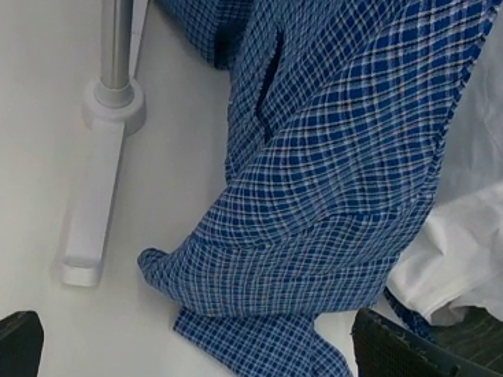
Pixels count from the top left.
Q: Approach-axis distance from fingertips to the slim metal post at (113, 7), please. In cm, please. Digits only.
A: 31
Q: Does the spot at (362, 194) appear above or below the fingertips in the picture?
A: above
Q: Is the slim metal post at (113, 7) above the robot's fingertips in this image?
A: yes
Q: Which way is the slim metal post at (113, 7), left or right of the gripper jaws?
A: left
